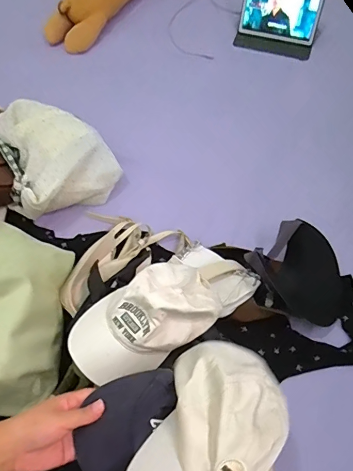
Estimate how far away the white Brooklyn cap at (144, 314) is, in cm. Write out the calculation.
Endpoints: (79, 372), (207, 281)
Physical span ≈ 26.3 cm
Span in the image = √((207 − 79)² + (372 − 281)²) = 157 px
Focal length ≈ 400 px
Distance from the camera = focal length × physical span / span in the image = 400 × 26.3 / 157 = 67.0 cm
